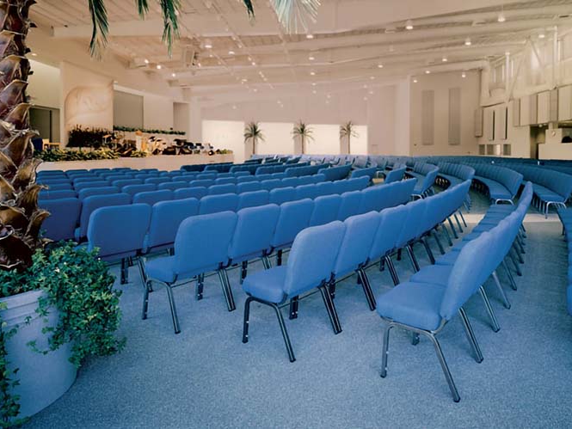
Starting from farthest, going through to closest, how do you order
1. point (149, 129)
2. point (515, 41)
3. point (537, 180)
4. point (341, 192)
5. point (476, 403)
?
point (149, 129) → point (515, 41) → point (537, 180) → point (341, 192) → point (476, 403)

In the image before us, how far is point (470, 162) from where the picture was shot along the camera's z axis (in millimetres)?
16750

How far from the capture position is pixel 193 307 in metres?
3.77

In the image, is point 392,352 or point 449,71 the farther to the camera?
point 449,71

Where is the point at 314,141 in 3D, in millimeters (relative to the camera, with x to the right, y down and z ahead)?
(2043, -5229, 33786)

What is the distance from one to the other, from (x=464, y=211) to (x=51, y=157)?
34.0 feet

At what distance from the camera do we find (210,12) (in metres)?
14.9

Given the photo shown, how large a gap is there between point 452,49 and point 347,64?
5106 millimetres

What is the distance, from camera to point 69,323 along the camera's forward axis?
2.37 m

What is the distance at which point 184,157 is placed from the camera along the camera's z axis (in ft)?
61.2

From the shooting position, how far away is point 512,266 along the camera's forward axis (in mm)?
4748

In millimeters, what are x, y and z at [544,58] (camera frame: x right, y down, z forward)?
(11065, -6692, 19757)

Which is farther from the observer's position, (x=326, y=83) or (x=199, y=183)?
(x=326, y=83)

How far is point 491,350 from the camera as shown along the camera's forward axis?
2.85 meters

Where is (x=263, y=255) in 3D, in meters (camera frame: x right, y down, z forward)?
(-0.19, 0.36, 4.14)

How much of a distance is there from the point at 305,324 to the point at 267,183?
14.5 ft

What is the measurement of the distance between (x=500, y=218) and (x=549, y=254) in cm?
69

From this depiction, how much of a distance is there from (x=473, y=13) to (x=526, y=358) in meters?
15.3

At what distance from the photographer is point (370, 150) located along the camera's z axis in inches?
1266

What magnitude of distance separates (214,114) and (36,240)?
3177 centimetres

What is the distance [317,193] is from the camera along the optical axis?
656 centimetres

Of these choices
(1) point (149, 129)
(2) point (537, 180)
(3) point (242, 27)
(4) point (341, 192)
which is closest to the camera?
(4) point (341, 192)

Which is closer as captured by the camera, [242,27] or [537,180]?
[537,180]
